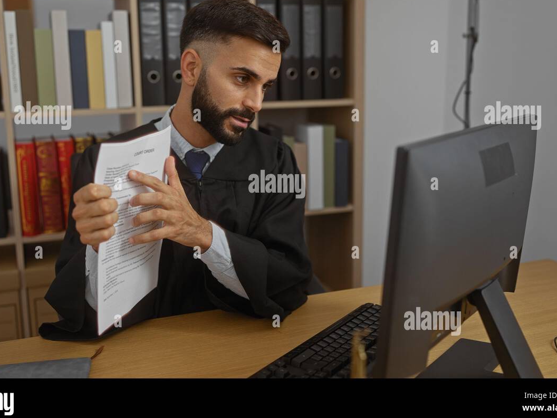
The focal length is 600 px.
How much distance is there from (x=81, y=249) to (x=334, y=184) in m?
1.56

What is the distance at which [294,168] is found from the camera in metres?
1.86

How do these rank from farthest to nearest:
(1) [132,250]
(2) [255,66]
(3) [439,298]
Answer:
(2) [255,66] → (1) [132,250] → (3) [439,298]

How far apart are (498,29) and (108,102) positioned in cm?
170

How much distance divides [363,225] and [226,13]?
1733 mm

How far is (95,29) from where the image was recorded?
2522 millimetres

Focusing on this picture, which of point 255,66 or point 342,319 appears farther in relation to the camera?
point 255,66

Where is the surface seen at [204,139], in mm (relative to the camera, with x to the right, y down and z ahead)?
(-209, -198, 1716)

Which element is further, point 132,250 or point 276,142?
point 276,142

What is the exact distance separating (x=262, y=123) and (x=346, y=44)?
554mm

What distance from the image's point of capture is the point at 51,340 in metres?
1.32

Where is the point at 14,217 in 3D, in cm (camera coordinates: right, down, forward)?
(-100, 3, 228)

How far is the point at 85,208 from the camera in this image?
1017 mm

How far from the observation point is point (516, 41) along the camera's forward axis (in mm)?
2540

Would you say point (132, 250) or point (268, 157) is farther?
point (268, 157)

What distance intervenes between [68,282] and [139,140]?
43 centimetres

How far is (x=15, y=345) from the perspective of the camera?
4.26 feet

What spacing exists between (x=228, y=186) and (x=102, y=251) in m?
0.68

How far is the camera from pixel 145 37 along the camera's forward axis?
2349mm

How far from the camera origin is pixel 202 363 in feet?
3.95

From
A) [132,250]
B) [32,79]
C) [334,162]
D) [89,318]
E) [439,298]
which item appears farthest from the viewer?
[334,162]
